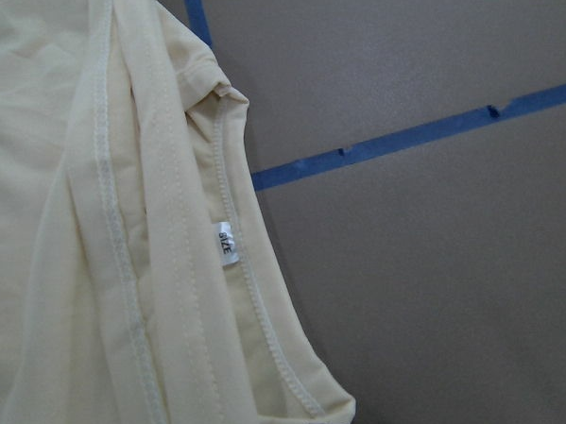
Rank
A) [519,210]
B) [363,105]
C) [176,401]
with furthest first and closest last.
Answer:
[363,105], [519,210], [176,401]

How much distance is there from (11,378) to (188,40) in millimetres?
182

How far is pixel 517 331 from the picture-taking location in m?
0.170

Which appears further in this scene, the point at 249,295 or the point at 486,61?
the point at 486,61

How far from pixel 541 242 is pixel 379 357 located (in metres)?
0.084

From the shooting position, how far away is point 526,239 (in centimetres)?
18.3

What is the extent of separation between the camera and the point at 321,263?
0.620 feet

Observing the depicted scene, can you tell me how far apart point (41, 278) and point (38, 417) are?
57 millimetres

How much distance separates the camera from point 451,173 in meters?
0.200

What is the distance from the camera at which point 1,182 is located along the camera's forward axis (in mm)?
230

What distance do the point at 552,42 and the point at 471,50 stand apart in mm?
40

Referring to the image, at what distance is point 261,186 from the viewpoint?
0.211 meters

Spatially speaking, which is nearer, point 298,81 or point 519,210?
point 519,210

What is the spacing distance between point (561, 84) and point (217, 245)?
0.597 feet

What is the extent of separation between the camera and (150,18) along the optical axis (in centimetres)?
23.9

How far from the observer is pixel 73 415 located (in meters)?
0.173

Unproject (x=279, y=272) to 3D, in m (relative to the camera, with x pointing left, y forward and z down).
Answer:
(0.002, 0.185, 0.026)

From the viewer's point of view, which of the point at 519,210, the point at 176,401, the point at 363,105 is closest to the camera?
the point at 176,401

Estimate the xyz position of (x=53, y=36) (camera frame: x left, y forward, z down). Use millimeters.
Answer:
(139, 266, -106)

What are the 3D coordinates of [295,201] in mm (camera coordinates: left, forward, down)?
(-6, 203, -5)

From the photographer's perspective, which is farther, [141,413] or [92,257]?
[92,257]

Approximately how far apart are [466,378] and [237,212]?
0.374ft

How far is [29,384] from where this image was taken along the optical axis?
17.6 cm
